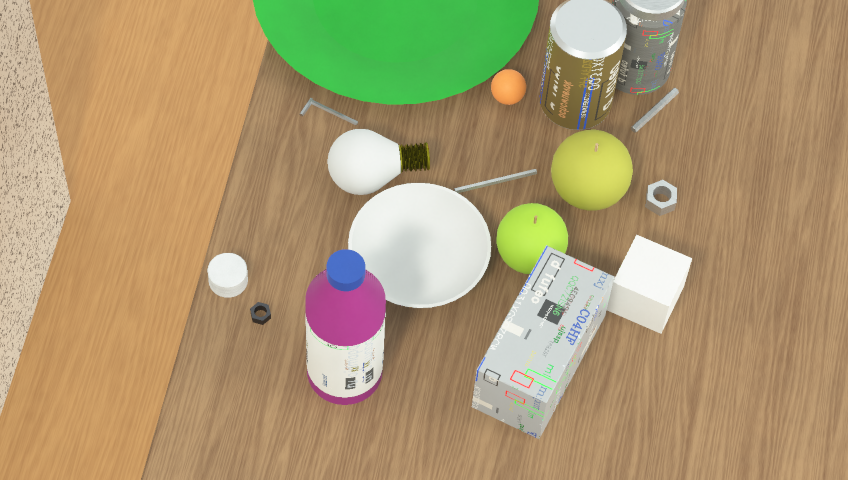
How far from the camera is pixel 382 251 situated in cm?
191.2

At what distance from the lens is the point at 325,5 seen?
203.6cm

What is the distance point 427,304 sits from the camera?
6.094ft

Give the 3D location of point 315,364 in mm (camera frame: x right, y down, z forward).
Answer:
(-88, 102, 1801)

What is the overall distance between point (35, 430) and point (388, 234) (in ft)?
3.018

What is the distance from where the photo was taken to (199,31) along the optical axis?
298.4 centimetres

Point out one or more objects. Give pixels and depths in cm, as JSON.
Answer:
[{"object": "bottle", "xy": [345, 330], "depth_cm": 172.9}]

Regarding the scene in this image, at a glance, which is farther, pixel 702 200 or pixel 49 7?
pixel 49 7

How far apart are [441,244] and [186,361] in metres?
0.244

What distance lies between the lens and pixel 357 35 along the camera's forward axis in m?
2.021

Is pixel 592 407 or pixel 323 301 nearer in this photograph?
pixel 323 301

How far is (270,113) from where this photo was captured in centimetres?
198.1

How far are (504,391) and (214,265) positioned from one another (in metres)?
0.279

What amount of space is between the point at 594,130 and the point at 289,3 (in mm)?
317

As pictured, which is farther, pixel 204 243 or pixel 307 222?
pixel 204 243

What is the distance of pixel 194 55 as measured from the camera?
2.964 meters

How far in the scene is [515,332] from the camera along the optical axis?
5.910 feet

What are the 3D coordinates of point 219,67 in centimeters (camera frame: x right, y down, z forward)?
(-27.4, -23.1, 295.7)
